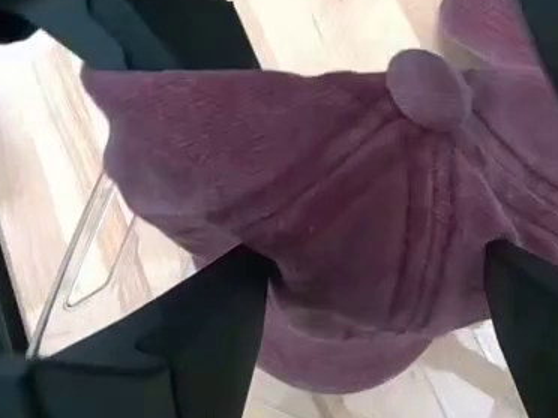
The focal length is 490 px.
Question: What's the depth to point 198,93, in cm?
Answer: 8 cm.

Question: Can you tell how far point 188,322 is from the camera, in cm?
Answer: 7 cm.

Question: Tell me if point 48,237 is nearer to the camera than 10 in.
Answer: Nope.

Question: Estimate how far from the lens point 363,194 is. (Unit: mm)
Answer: 89 mm.

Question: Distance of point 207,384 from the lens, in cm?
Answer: 7 cm.

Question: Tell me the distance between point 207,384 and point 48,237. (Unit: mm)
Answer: 337 mm.

